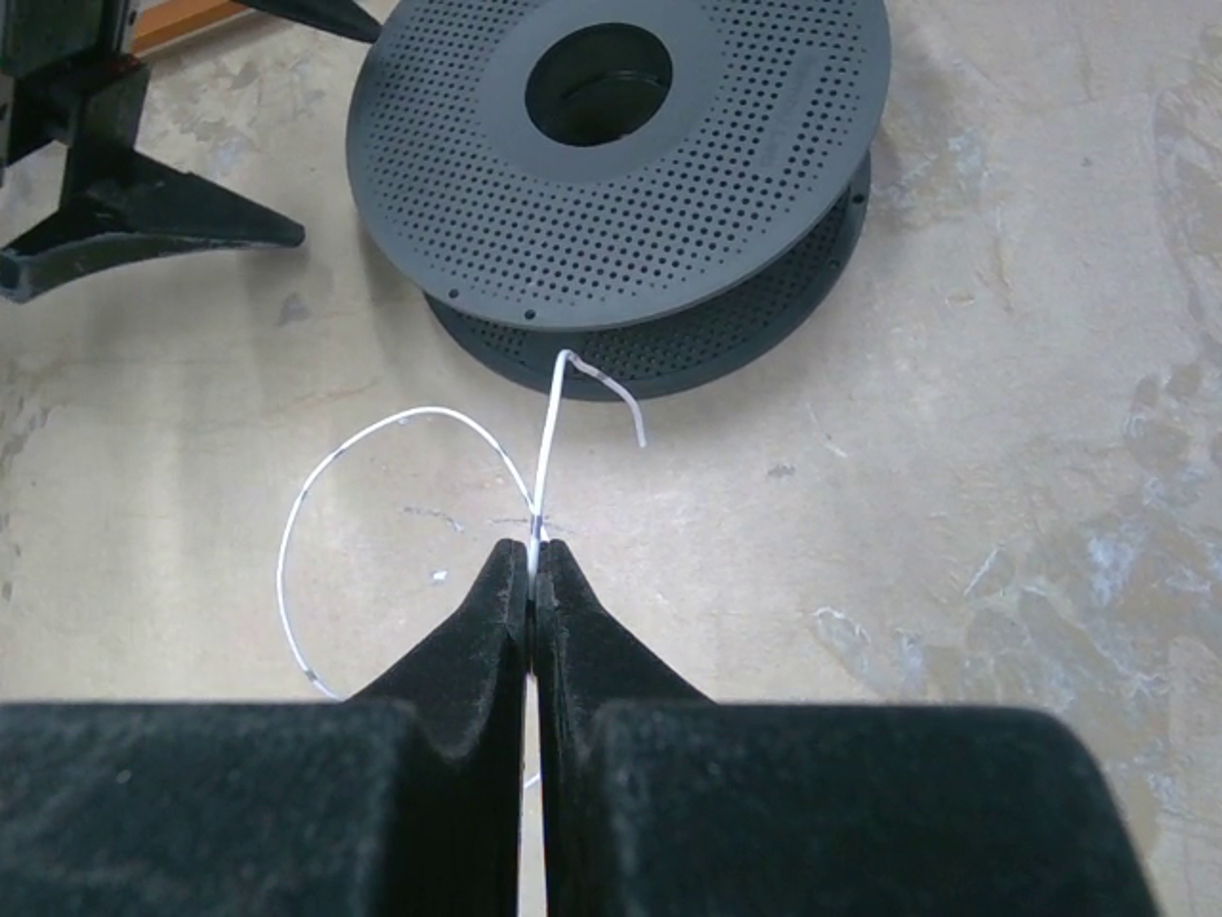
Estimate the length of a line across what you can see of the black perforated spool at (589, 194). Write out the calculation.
Physical span ≈ 17.5 cm
Endpoints: (356, 194), (850, 194)
Apparent span = 850 - 356 = 494 px
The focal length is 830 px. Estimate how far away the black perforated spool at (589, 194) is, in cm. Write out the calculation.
Distance = focal length * physical span / apparent span = 830 * 17.5 / 494 = 29.4 cm
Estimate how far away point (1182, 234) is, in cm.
29.5
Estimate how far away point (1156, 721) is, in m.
0.25
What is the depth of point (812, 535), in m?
0.30
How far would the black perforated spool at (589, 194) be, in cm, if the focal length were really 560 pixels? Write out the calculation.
Distance = focal length * physical span / apparent span = 560 * 17.5 / 494 = 19.8 cm
